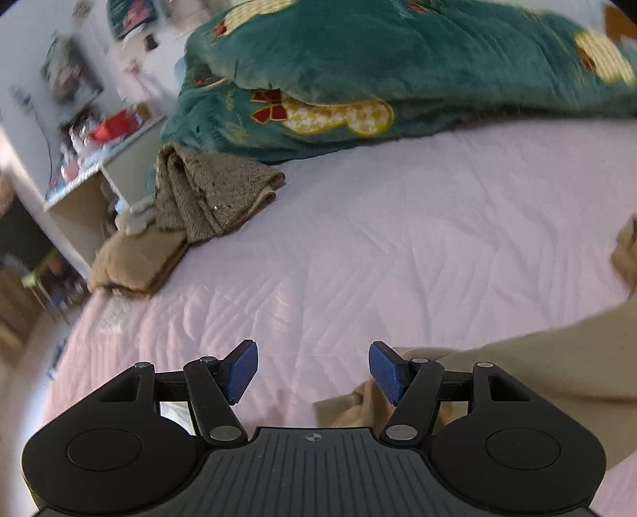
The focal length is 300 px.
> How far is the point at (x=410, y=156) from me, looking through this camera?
approx. 50.1 cm
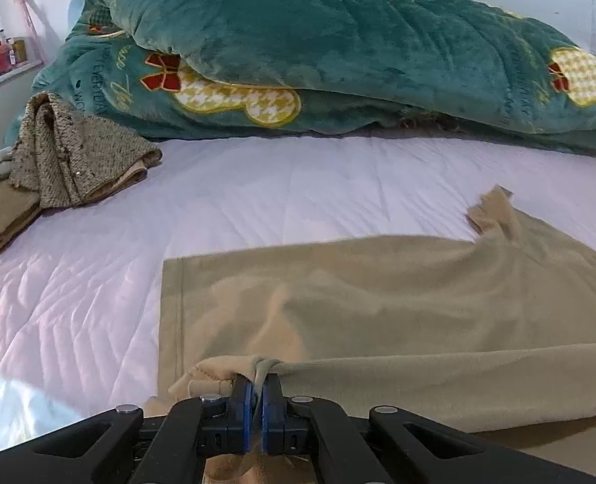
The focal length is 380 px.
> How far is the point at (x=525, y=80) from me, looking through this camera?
approx. 66.5 cm
